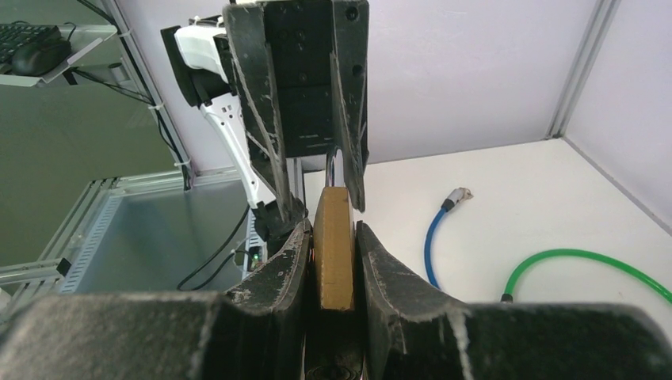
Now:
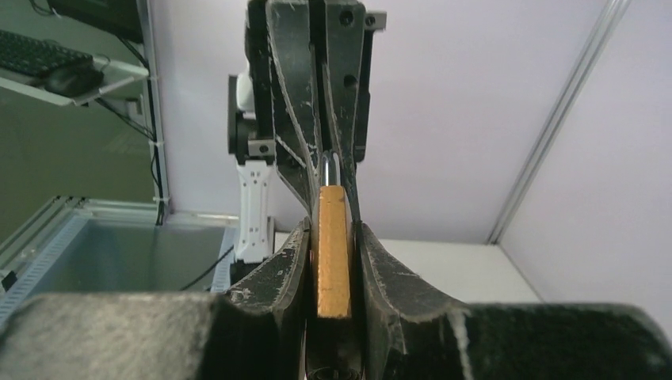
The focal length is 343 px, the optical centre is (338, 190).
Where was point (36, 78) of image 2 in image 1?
[5, 65]
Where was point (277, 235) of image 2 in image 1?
[307, 176]
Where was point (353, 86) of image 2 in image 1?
moved
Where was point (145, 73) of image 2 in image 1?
[113, 30]
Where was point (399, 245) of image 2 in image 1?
[439, 161]
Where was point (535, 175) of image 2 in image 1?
[601, 40]
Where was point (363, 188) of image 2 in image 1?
[388, 106]
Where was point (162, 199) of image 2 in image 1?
[183, 164]
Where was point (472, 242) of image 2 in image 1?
[529, 141]
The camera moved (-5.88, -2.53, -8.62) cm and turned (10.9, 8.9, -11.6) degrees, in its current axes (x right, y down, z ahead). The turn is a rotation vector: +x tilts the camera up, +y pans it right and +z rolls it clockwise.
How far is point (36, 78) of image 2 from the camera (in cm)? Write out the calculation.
Match in image 1: (5, 65)
Lens distortion: small
Corrected for the turn = (5, 65) rotated by (-10.9, -8.9, 11.6) degrees = (-54, 45)
Disparity in x = -54 - 36 = -90 px
Pixels from centre = -54 - 338 = -392 px
Depth = (focal length * move right - pixels from centre * move ahead) / disparity = (343 * (-5.88) - (-392) * (-8.62)) / (-90) = (-2016.84 - 3379.04) / (-90) = -5395.88 / (-90) = 60.0 cm
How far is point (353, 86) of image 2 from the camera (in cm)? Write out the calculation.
Match in image 1: it moved, so can't triangulate
Depth by eye: about 16.8 cm
